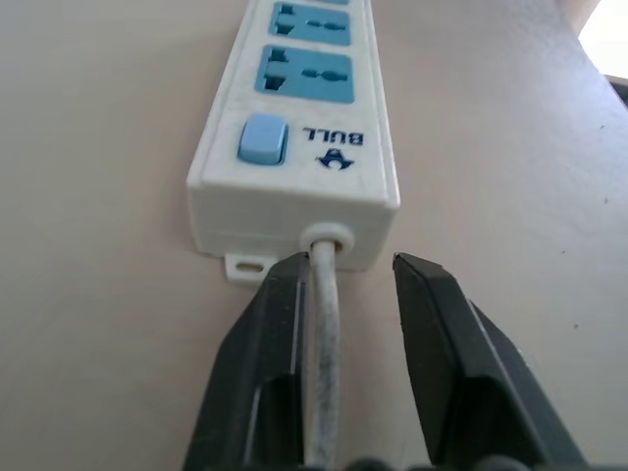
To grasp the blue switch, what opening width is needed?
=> 1.2 centimetres.
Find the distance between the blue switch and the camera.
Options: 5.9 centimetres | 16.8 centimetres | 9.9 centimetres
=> 9.9 centimetres
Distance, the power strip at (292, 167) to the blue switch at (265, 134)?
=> 1.1 centimetres.
